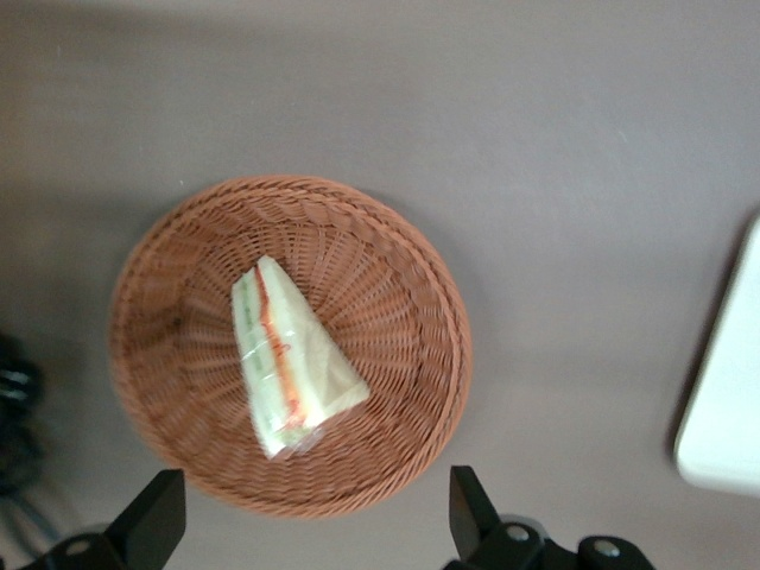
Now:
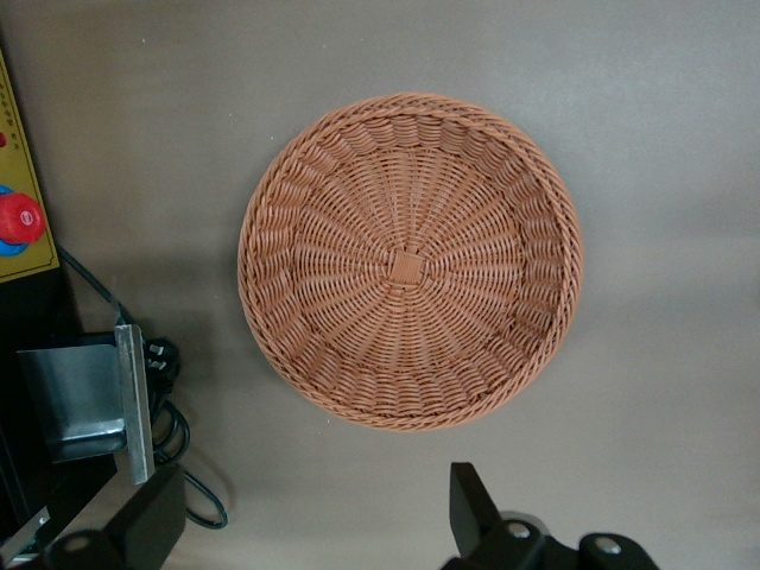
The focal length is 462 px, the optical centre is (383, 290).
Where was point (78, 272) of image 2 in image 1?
out of view
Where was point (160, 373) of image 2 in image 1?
[17, 402]
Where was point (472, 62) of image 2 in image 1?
[402, 151]
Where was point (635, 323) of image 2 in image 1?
[524, 441]
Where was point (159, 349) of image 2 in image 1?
[23, 378]
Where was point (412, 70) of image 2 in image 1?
[340, 146]
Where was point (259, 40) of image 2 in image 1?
[184, 80]
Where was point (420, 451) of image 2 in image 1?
[286, 526]
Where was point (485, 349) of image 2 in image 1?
[364, 441]
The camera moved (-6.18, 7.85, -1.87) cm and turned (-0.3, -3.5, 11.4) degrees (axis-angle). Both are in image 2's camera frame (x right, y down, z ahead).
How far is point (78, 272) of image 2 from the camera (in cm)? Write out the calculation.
Same point in image 1: out of view, so can't triangulate
Depth ≈ 45.4 cm
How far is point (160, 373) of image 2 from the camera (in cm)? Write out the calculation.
Same point in image 1: (17, 402)
Lens distortion: small
Without the rotation = (17, 402) rotated by (0.3, 3.5, -11.4) degrees = (88, 459)
Parallax in y = 459 - 373 = 86 px
Pixels from centre = 459 - 290 = 169 px
Depth = (focal length * move down - pixels from centre * move ahead) / parallax = (462 * 7.85 - 169 * (-1.87)) / 86 = (3626.7 - (-316.03)) / 86 = 3942.73 / 86 = 45.8 cm
